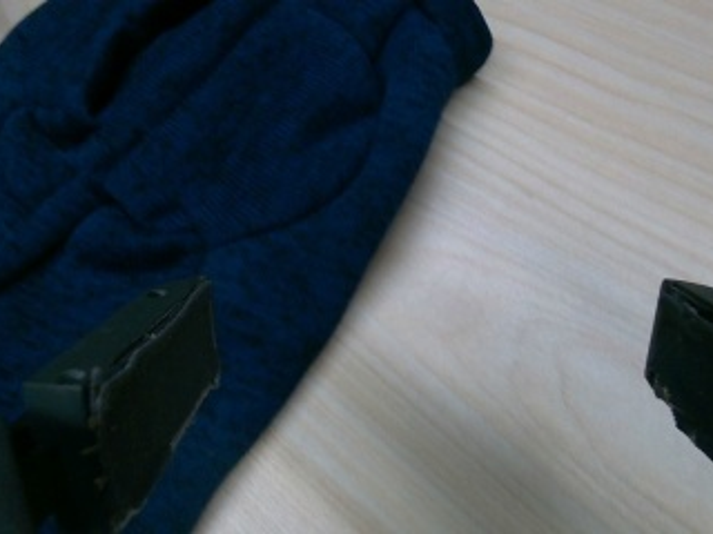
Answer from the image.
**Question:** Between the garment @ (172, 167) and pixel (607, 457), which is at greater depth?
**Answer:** the garment @ (172, 167)

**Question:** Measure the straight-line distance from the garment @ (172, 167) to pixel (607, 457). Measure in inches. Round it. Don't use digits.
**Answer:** six inches

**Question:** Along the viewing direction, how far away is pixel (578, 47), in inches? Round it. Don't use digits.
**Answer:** seven inches

